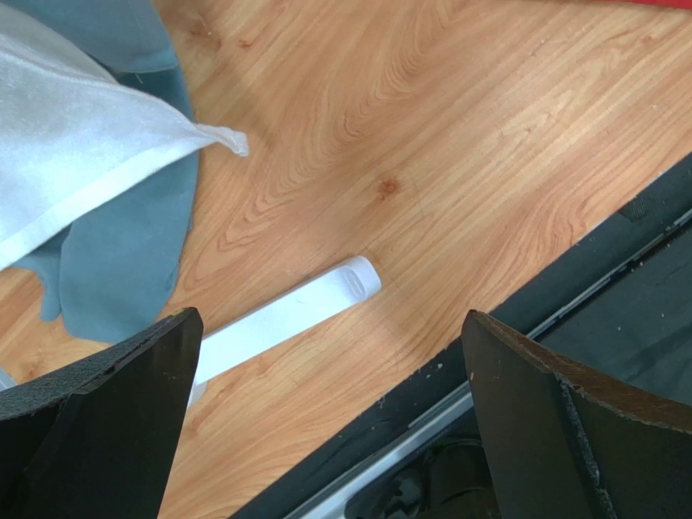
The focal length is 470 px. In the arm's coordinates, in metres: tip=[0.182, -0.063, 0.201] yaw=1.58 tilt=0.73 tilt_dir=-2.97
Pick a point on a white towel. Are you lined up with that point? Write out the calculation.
White towel: pixel (11, 138)
Spot straight below the gripper: (373, 247)
Gap right in the image ≈ -0.199 m
Gap up in the image ≈ 0.070 m
Image right, in the arm's axes = (cos(yaw), sin(yaw)) = (cos(1.58), sin(1.58)) = (-0.009, 1.000)
Image up, in the arm's axes = (-sin(yaw), cos(yaw)) = (-1.000, -0.009)
Move = gap right × image right + gap up × image up = -0.199 × (-0.009, 1.000) + 0.070 × (-1.000, -0.009) = (-0.068, -0.200) m
New position = tip + move = (0.182, -0.063) + (-0.068, -0.200) = (0.114, -0.263) m
Length of the move = √((-0.068)² + (-0.200)²) = 0.211 m
Lined up (within 0.02 m)? 0.211 ≥ 0.02, so no
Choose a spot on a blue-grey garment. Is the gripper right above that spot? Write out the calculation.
Blue-grey garment: pixel (104, 267)
Spot straight below the gripper: (373, 247)
Gap right in the image ≈ -0.190 m
Gap up in the image ≈ -0.015 m
Image right, in the arm's axes = (cos(yaw), sin(yaw)) = (cos(1.58), sin(1.58)) = (-0.009, 1.000)
Image up, in the arm's axes = (-sin(yaw), cos(yaw)) = (-1.000, -0.009)
Move = gap right × image right + gap up × image up = -0.190 × (-0.009, 1.000) + (-0.015) × (-1.000, -0.009) = (0.017, -0.190) m
New position = tip + move = (0.182, -0.063) + (0.017, -0.190) = (0.199, -0.253) m
Length of the move = √(0.017² + (-0.190)²) = 0.191 m
Lined up (within 0.02 m)? 0.191 ≥ 0.02, so no
